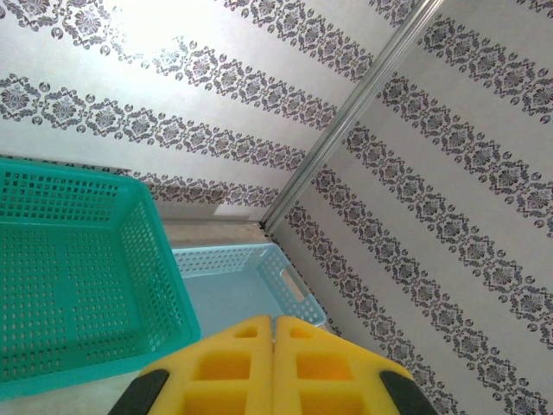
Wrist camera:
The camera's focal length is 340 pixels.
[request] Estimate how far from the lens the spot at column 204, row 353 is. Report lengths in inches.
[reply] 2.8
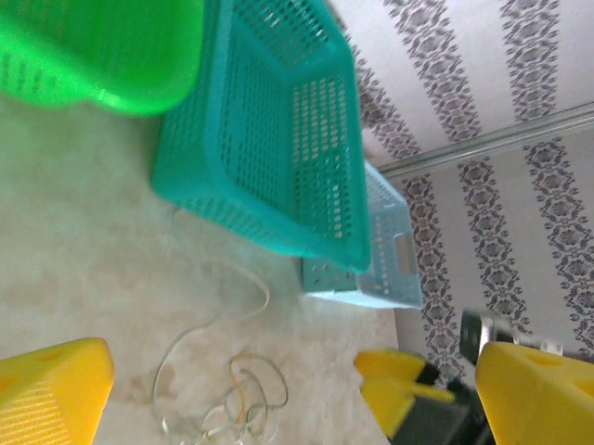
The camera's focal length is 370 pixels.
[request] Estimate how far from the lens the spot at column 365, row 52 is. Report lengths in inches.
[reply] 22.9
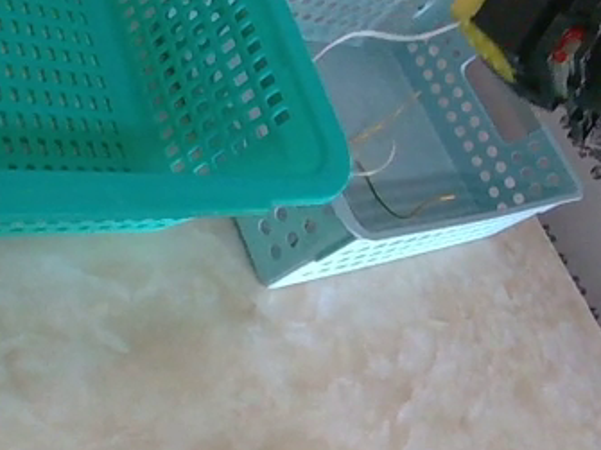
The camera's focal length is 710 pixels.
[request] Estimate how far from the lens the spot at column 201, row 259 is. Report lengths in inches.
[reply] 15.0
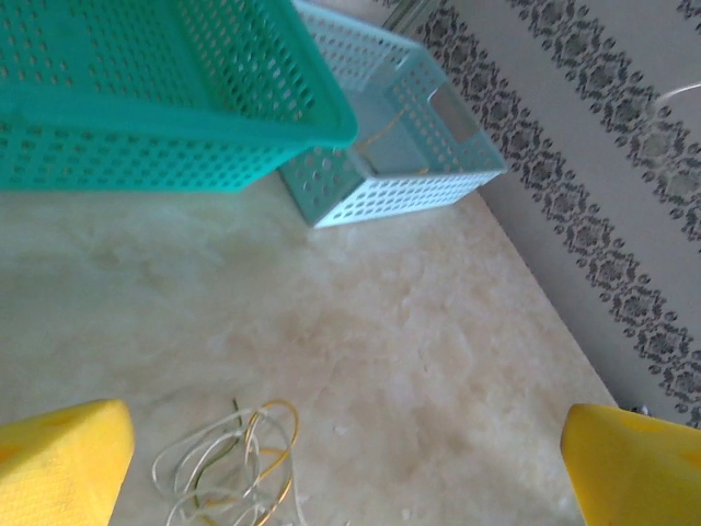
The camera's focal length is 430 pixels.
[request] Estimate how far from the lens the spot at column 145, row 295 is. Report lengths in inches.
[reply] 10.1
